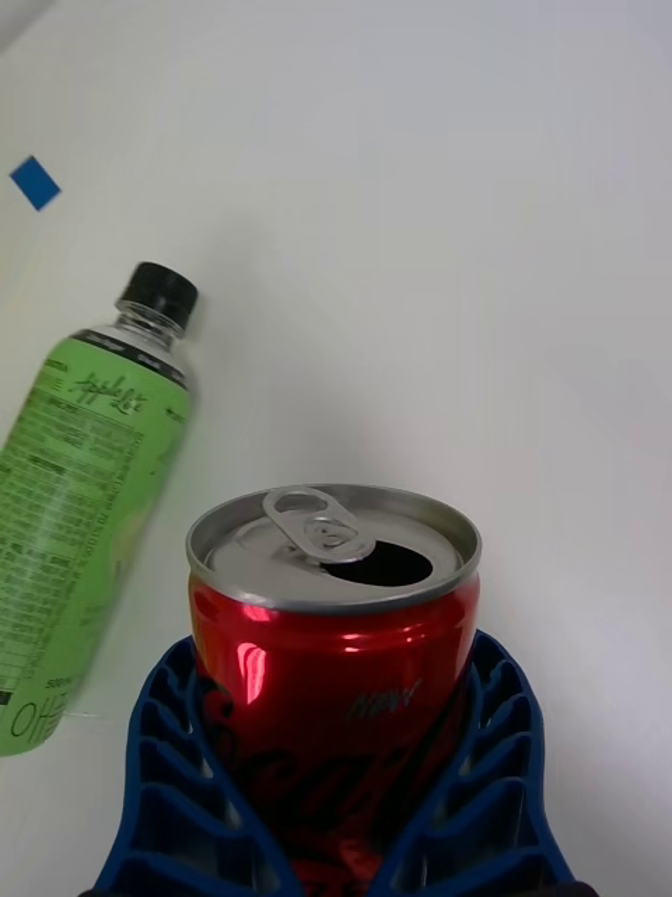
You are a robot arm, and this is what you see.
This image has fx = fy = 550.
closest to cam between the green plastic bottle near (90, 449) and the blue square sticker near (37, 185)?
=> The green plastic bottle.
